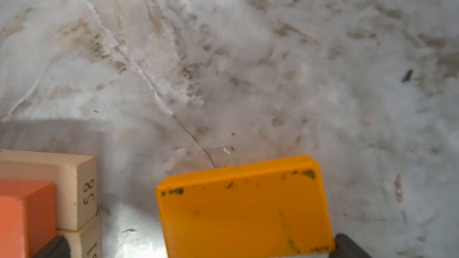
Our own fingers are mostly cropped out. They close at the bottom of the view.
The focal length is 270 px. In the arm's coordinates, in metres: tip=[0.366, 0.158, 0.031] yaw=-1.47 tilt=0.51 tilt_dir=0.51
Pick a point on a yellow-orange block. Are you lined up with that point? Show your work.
Yellow-orange block: at (244, 211)
Spot straight below the gripper: (198, 248)
Gap right in the image ≈ 0.017 m
Gap up in the image ≈ 0.014 m
Image right, in the arm's axes = (cos(yaw), sin(yaw)) = (cos(-1.47), sin(-1.47)) = (0.101, -0.995)
Image up, in the arm's axes = (-sin(yaw), cos(yaw)) = (0.995, 0.101)
Move = gap right * image right + gap up * image up = 0.017 * (0.101, -0.995) + 0.014 * (0.995, 0.101) = (0.016, -0.016) m
Goal = tip + move = (0.366, 0.158) + (0.016, -0.016) = (0.382, 0.142) m
Length of the move = sqrt(0.016^2 + (-0.016)^2) = 0.023 m
Lined up (within 0.02 m)? 0.023 >= 0.02, so no
